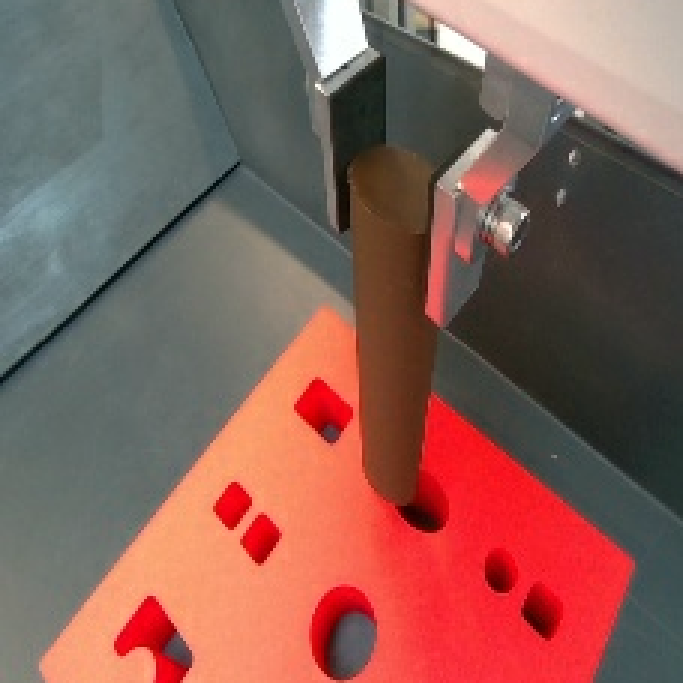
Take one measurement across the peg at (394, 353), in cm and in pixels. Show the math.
Real size ≈ 15.3 cm
Endpoints: (390, 148), (397, 504)
Size in pixels = √((397 - 390)² + (504 - 148)²) = 356 px
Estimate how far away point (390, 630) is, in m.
0.24
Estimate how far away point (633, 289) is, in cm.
27.1
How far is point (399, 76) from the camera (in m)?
0.33
